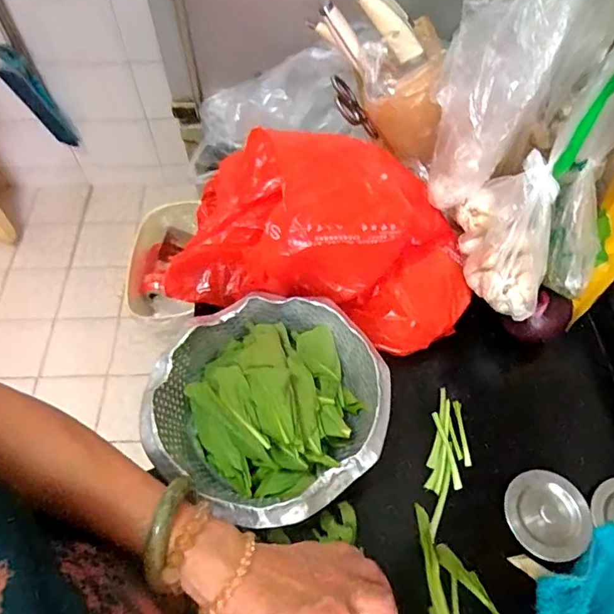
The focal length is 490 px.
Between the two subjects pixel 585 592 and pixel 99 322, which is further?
pixel 99 322

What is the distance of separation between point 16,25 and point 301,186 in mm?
1470

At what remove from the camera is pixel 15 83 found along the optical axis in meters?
1.669

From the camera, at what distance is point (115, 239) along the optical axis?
1.827m

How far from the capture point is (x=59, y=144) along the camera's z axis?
189.6cm

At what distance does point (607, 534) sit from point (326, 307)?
0.374 metres

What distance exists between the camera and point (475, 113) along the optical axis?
481 millimetres

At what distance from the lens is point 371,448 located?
47.4cm

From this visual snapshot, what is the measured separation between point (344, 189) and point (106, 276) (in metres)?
1.434

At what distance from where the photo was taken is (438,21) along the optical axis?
838mm

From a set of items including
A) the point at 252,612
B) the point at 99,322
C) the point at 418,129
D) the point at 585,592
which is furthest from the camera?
the point at 99,322

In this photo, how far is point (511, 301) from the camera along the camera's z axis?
0.519 m

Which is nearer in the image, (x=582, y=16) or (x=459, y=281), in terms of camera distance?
(x=582, y=16)

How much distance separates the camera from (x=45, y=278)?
1.800m

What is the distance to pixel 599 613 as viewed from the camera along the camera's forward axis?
0.469 m

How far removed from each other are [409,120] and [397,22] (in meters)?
0.120

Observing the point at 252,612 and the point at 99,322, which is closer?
the point at 252,612

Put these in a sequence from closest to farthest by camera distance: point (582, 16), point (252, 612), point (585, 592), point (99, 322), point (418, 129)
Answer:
point (252, 612)
point (582, 16)
point (585, 592)
point (418, 129)
point (99, 322)

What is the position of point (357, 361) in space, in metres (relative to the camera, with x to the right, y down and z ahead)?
(0.058, 0.062, 0.565)

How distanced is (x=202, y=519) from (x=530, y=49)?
0.474 meters

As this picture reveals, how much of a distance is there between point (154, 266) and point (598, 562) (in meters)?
0.780

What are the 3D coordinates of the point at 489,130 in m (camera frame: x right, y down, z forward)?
(0.183, -0.177, 0.493)

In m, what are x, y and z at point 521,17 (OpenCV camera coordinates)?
(0.185, -0.249, 0.423)
